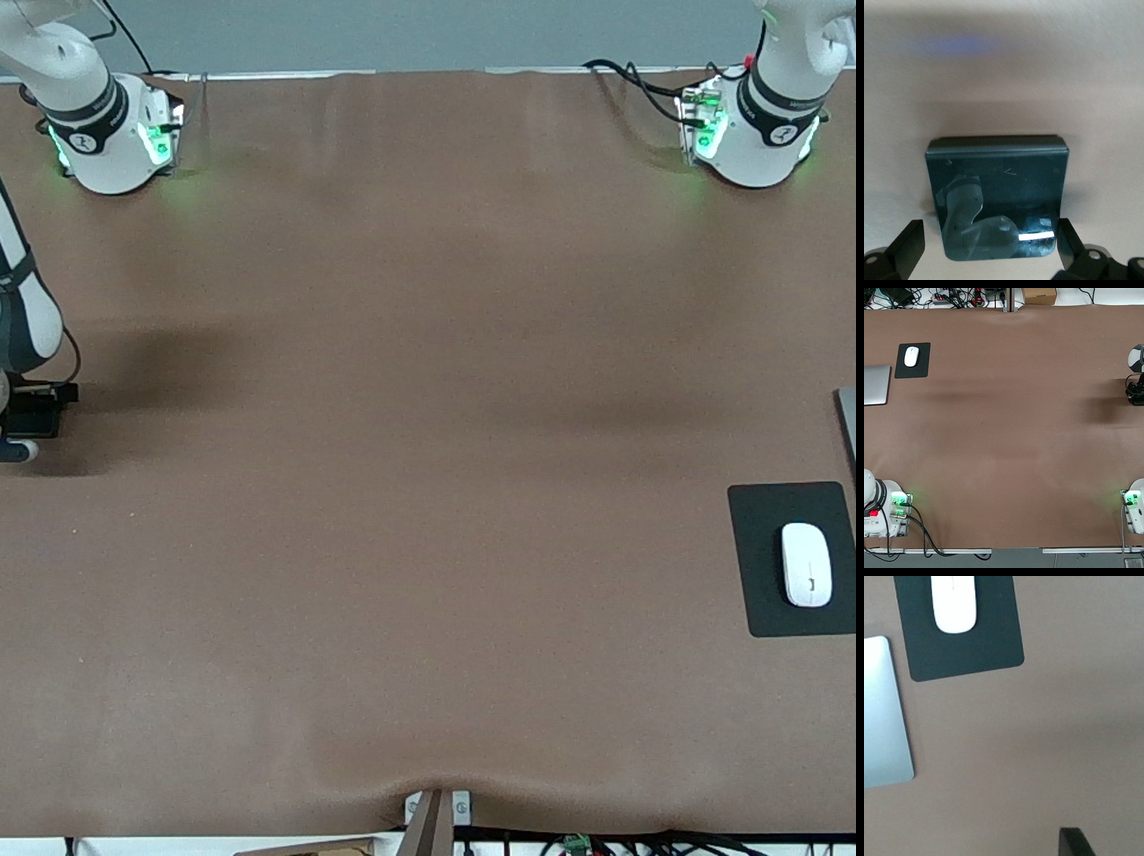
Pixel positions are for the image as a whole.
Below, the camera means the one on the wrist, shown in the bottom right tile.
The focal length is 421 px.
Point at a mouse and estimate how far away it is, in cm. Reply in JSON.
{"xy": [955, 590], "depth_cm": 55.6}
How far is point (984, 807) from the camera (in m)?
0.62
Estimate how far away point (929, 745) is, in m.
0.61
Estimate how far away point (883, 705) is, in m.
0.59
